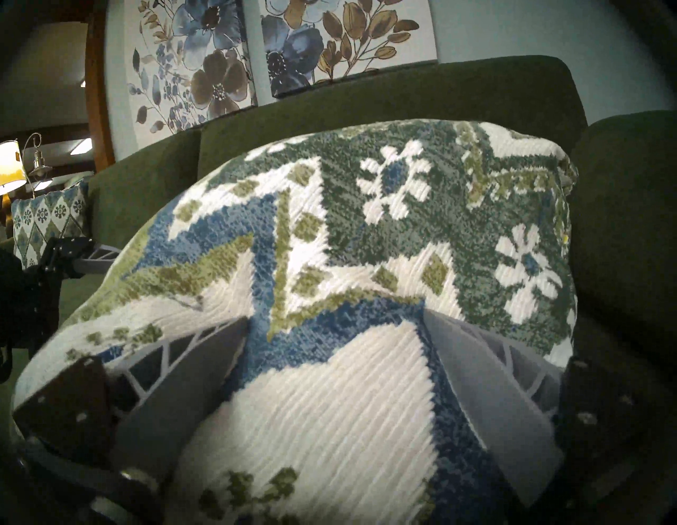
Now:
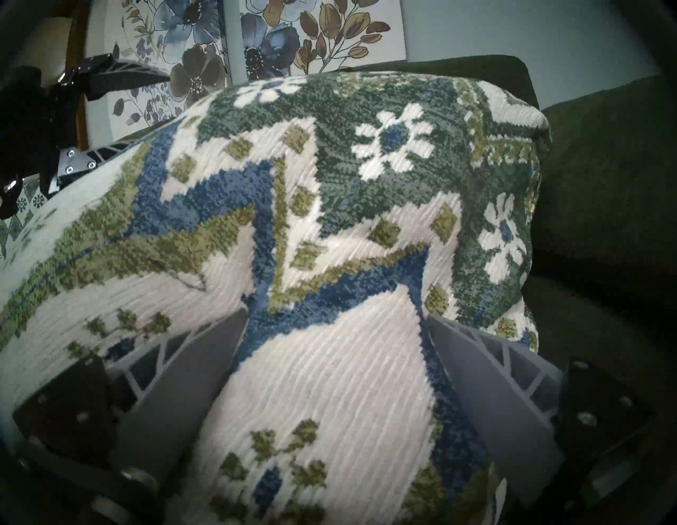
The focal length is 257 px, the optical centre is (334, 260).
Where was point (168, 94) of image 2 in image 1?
[190, 101]
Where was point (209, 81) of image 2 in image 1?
[231, 87]
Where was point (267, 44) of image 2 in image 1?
[290, 47]
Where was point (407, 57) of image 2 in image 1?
[438, 57]
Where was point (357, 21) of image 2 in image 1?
[383, 20]
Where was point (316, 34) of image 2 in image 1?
[340, 35]
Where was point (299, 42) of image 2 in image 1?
[322, 44]
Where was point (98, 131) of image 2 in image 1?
[123, 140]
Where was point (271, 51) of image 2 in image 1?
[294, 55]
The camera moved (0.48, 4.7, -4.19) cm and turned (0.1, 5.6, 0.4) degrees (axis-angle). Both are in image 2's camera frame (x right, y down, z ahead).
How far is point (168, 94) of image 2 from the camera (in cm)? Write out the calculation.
In image 1: (190, 101)
Lens distortion: too large to triangulate
Estimated depth ≈ 103.3 cm
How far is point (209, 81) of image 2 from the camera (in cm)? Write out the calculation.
In image 1: (231, 87)
Lens distortion: too large to triangulate
Estimated depth ≈ 97.6 cm
